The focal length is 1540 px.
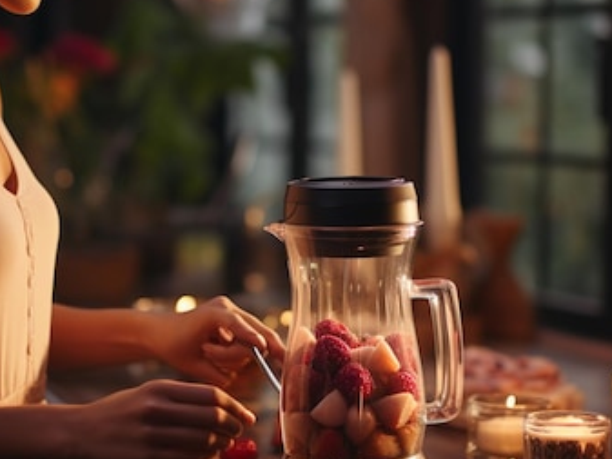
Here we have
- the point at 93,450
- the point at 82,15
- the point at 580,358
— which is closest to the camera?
the point at 93,450

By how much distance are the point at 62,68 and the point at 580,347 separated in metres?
1.73

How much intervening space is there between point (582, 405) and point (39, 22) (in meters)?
3.87

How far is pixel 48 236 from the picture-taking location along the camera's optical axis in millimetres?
1784

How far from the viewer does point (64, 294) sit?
362 centimetres

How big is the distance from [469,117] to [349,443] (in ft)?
7.14

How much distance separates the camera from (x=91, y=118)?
14.9 ft

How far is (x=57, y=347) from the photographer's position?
1.97 m

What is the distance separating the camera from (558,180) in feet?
11.4

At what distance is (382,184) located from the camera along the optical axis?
1659 mm

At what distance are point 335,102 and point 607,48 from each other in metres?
1.47

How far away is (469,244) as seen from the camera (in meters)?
3.22

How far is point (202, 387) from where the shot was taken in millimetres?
1521

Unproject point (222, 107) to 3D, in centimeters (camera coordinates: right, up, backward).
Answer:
(-29, 42, -526)

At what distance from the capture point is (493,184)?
3720mm

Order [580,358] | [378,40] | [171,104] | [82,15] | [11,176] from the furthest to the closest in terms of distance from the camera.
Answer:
[82,15]
[171,104]
[378,40]
[580,358]
[11,176]

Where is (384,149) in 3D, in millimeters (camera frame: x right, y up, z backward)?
(187, 192, -3695)

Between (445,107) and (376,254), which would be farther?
(445,107)

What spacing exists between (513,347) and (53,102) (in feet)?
5.16

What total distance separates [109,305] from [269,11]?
161cm

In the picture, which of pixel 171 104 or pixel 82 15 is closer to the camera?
pixel 171 104

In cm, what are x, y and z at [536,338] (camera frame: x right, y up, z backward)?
(48, -23, -319)

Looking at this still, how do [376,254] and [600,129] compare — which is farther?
[600,129]
